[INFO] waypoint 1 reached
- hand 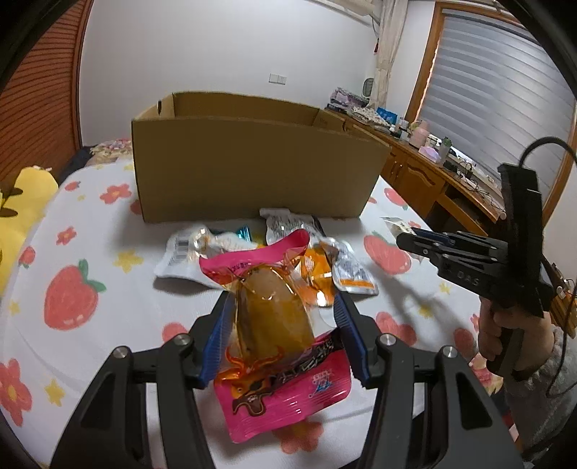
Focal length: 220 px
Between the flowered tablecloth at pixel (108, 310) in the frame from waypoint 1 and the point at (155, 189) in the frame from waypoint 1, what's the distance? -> 12.8 cm
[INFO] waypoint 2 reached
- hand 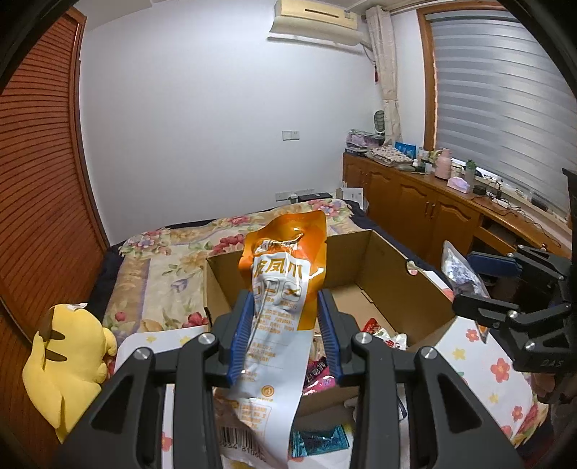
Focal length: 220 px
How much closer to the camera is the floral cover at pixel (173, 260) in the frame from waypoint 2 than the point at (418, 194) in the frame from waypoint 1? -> 28.9 cm
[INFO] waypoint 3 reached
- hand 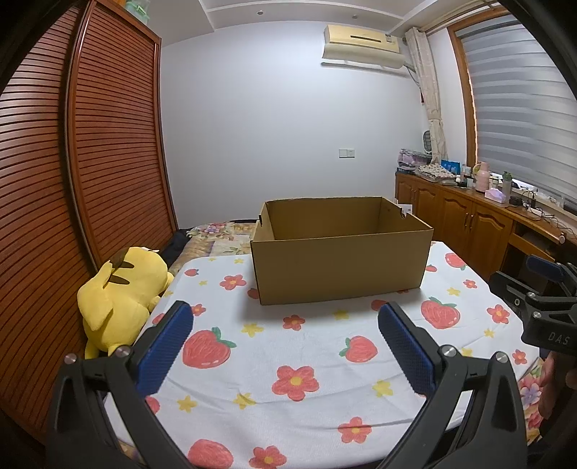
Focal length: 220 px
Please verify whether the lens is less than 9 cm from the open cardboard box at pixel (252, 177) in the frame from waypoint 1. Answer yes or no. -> No
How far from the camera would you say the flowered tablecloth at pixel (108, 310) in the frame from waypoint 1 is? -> 13.5 cm
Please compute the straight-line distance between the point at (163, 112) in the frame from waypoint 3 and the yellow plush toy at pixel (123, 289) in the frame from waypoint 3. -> 203.8 cm
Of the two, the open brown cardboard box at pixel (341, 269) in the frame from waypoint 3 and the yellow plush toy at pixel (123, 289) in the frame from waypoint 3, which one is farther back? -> The yellow plush toy
